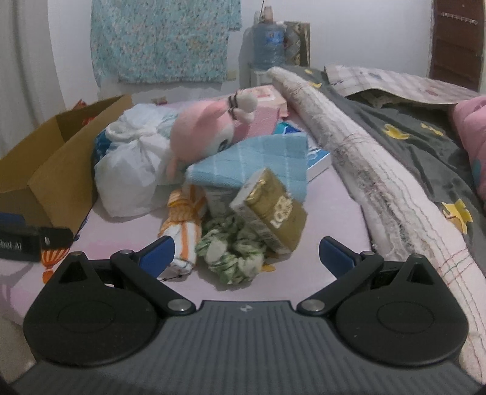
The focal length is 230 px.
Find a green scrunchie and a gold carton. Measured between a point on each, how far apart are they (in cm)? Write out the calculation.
Green scrunchie: pixel (232, 257), depth ≈ 22.3 cm
Gold carton: pixel (270, 211), depth ≈ 21.3 cm
Difference in the image plane ≈ 5.9 cm
Depth difference = 22.3 - 21.3 = 1.0 cm
Distance = √(difference in the image plane² + depth difference²) = √(5.9² + 1.0²) = 6.0 cm
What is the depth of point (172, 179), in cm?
30.4
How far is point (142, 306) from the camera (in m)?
0.05
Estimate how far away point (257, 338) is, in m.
0.05
